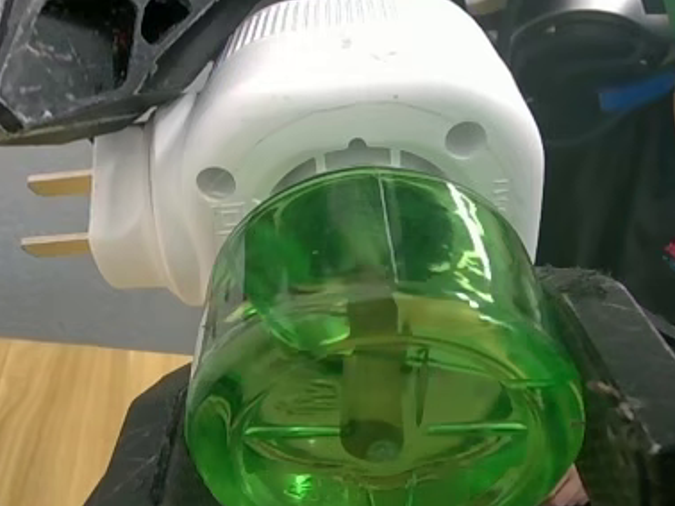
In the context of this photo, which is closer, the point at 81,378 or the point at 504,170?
the point at 504,170

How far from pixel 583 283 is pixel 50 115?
70 mm

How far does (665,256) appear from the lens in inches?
36.27

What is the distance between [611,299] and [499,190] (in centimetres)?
2.5

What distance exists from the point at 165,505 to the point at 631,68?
0.289 metres

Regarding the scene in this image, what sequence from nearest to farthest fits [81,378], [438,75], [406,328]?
[406,328] < [438,75] < [81,378]

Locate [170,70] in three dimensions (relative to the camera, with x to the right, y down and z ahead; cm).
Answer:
(-2.4, -2.6, 10.3)

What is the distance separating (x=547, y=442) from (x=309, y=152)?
0.158 ft

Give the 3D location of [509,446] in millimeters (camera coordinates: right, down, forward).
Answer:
(18, 21, 74)

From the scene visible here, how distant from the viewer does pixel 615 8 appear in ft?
0.936

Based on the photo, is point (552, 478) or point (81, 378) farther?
point (81, 378)

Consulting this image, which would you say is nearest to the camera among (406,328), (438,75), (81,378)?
(406,328)

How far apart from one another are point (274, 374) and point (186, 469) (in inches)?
0.61

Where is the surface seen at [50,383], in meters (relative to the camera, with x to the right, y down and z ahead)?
(-0.194, 0.089, 0.466)

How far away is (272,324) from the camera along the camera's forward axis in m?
0.069

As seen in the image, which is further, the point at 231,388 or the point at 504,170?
the point at 504,170

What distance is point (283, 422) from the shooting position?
7.3 centimetres

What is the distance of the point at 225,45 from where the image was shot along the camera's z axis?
10.9 cm

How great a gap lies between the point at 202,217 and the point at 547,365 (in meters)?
0.051

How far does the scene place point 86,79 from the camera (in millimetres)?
95

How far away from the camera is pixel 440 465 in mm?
76

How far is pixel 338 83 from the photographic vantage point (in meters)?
0.093

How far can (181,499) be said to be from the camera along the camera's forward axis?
70 millimetres
